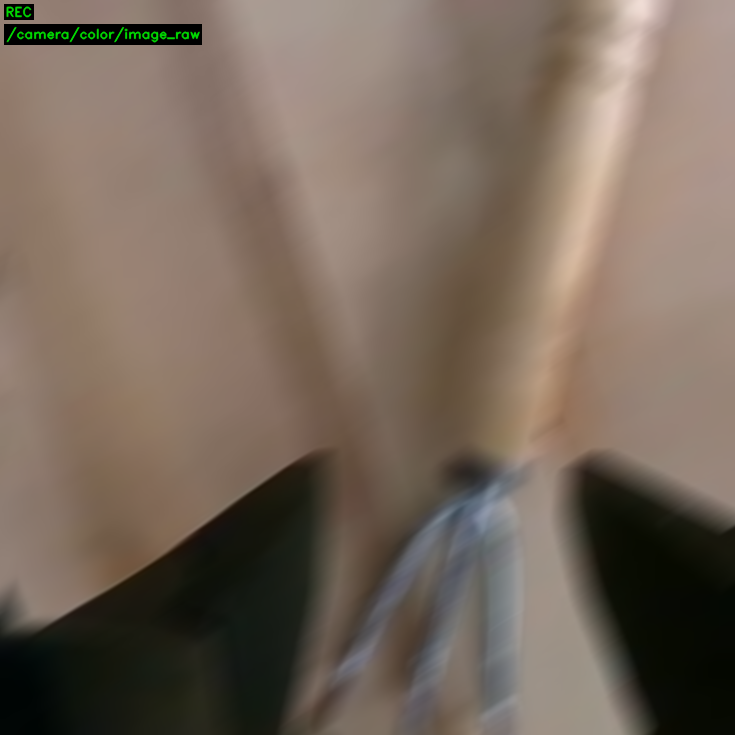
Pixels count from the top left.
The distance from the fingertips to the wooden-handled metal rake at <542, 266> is 1.6 in.
